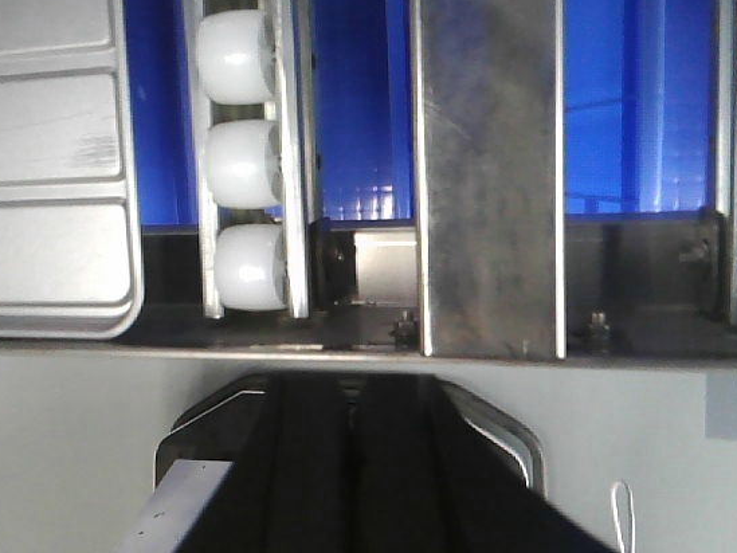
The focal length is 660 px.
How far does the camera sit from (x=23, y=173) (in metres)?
0.221

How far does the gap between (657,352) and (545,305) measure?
0.039 metres

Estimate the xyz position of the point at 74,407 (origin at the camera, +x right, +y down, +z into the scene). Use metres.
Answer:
(-0.421, 0.187, 0.952)

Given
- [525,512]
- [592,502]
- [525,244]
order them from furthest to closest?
[592,502]
[525,244]
[525,512]

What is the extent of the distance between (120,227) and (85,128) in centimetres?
3.5

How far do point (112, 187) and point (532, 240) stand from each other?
13.7cm

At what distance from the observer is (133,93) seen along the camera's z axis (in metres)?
0.221

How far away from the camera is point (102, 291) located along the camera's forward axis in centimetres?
22.2

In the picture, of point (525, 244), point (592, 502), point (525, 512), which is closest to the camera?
point (525, 512)

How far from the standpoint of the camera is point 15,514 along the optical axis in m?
0.951

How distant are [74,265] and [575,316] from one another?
16.7 cm

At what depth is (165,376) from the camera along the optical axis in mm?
1003

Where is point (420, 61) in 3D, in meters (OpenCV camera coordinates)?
(0.015, -0.063, 0.191)

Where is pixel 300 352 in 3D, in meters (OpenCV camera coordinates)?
(-0.022, 0.024, 0.215)

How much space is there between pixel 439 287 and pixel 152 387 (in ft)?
2.860

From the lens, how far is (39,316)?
225 mm

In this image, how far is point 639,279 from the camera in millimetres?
234

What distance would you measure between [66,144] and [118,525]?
981mm

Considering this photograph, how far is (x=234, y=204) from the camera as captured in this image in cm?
22.1

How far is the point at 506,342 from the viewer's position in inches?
7.92

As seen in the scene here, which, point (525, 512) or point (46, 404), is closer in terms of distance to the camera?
point (525, 512)

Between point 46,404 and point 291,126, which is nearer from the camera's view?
point 291,126

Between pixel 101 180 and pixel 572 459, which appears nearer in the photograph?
pixel 101 180
